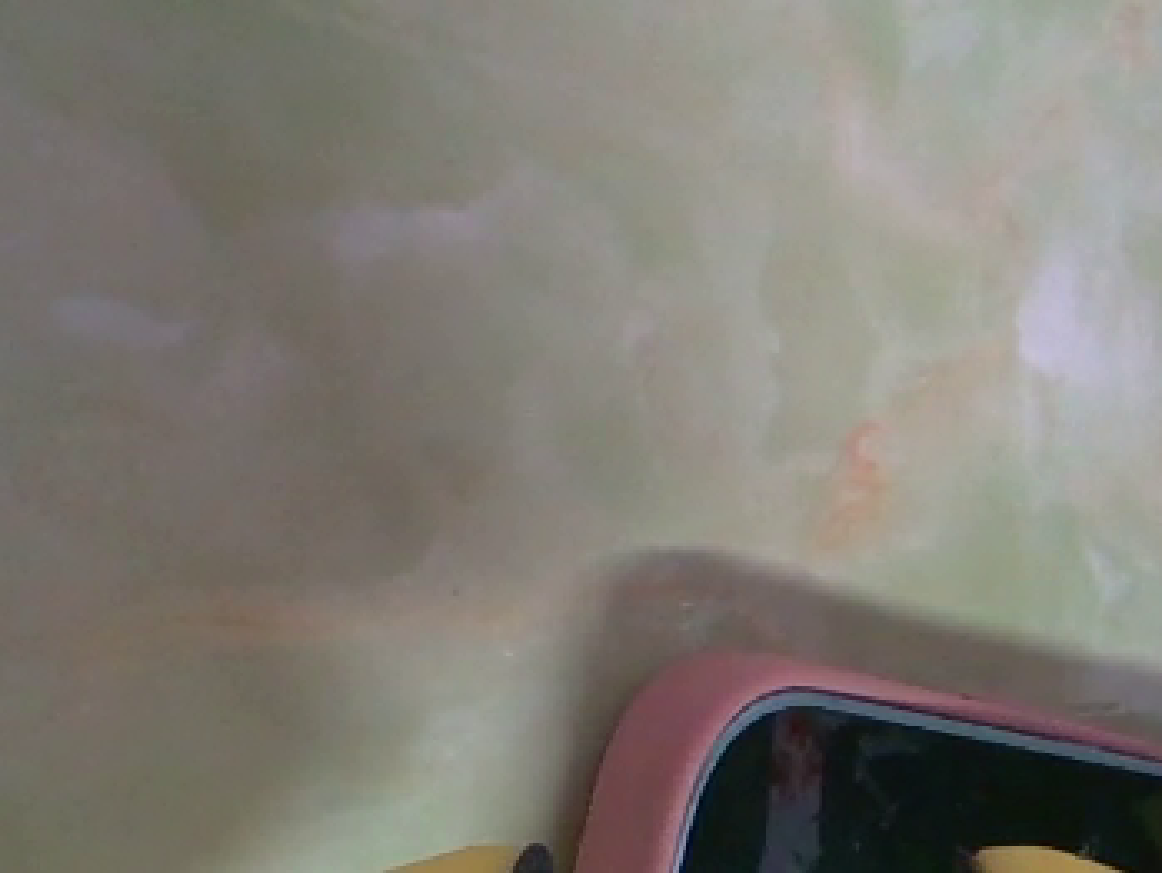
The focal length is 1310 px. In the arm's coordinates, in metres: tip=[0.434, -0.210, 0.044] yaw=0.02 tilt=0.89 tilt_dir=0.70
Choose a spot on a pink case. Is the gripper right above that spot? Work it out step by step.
Pink case: pixel (667, 794)
Spot straight below the gripper: (533, 754)
Offset right in the picture ≈ 0.006 m
Offset up in the picture ≈ -0.002 m
Picture right, in the arm's axes = (cos(yaw), sin(yaw)) = (cos(0.02), sin(0.02)) = (1.000, 0.020)
Picture up, in the arm's axes = (-sin(yaw), cos(yaw)) = (-0.020, 1.000)
Move = offset right * picture right + offset up * picture up = 0.006 * (1.000, 0.020) + (-0.002) * (-0.020, 1.000) = (0.006, -0.002) m
New position = tip + move = (0.434, -0.210) + (0.006, -0.002) = (0.440, -0.212) m
Distance to move = sqrt(0.006^2 + (-0.002)^2) = 0.006 m
Lined up (within 0.02 m)? 0.006 < 0.02, so yes
